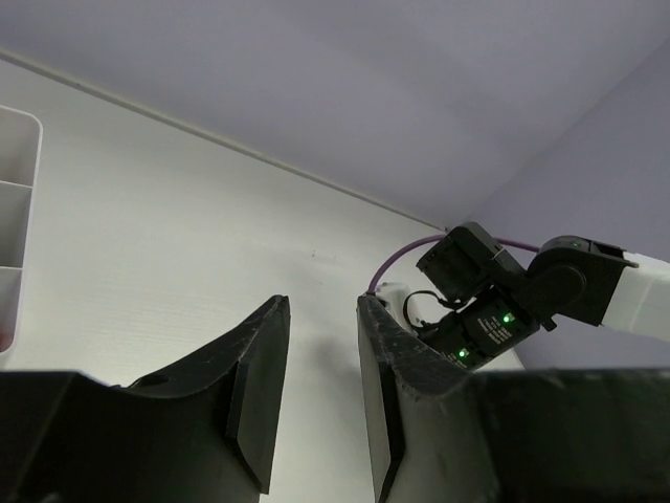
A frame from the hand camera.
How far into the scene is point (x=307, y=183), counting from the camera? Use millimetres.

Somewhere near 721 millimetres.

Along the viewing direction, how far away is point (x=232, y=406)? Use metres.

Roughly 0.075 metres.

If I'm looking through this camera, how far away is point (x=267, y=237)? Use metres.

Somewhere near 0.560 metres.

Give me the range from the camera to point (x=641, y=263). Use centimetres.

Maybe 31.2 centimetres.

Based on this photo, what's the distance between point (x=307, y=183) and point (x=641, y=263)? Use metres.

Looks like 0.518 metres.

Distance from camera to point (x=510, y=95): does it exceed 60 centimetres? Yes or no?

Yes.

